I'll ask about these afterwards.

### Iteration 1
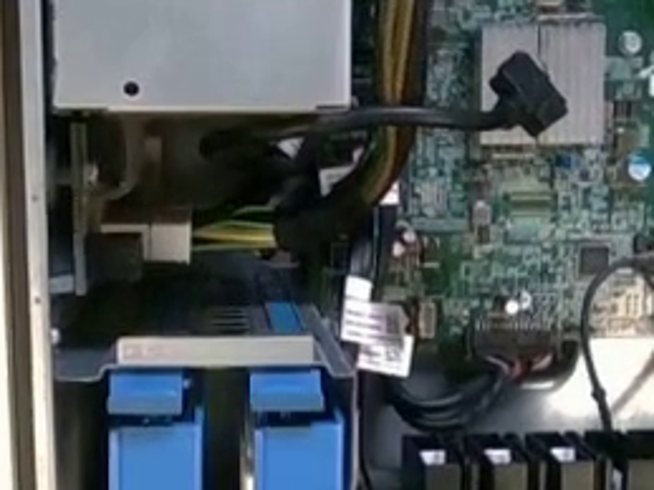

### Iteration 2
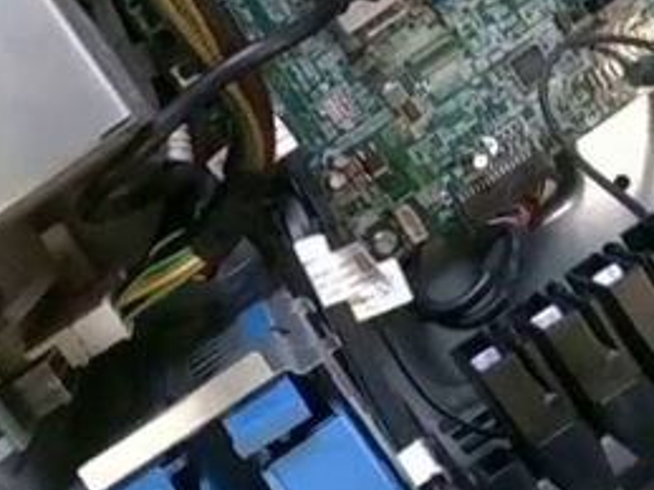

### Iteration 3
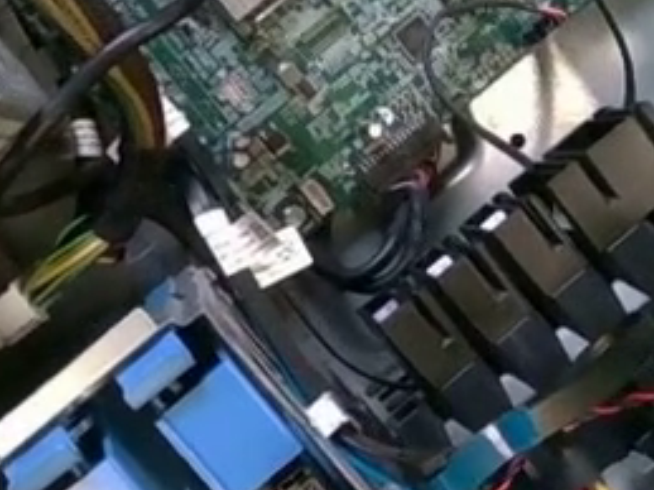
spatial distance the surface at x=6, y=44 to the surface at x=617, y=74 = 8.7 inches.
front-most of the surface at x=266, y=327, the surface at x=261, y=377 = The surface at x=261, y=377.
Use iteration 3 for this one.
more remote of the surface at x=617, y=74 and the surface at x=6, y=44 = The surface at x=617, y=74.
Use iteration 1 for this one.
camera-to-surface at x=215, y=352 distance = 8.8 inches.
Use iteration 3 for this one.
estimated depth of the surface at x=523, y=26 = 14.2 inches.
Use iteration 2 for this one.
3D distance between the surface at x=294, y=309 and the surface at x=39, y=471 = 3.3 inches.
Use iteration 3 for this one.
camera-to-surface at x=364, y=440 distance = 10.8 inches.
